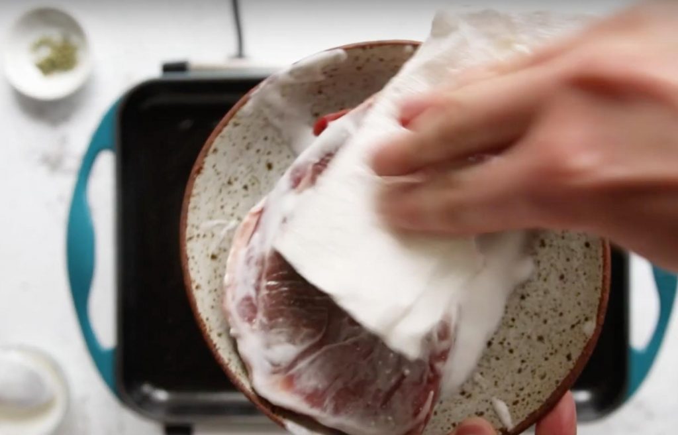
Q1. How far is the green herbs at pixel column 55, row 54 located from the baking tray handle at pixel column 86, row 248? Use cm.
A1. approximately 15.4 centimetres

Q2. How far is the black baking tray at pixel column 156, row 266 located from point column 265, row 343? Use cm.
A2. approximately 16.7 centimetres

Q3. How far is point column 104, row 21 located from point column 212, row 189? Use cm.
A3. approximately 22.2 centimetres

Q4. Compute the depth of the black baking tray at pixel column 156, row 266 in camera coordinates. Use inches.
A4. approximately 28.0 inches

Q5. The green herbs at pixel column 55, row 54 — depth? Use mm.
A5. approximately 752 millimetres

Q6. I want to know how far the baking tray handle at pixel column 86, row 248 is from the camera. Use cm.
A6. approximately 70.8 centimetres

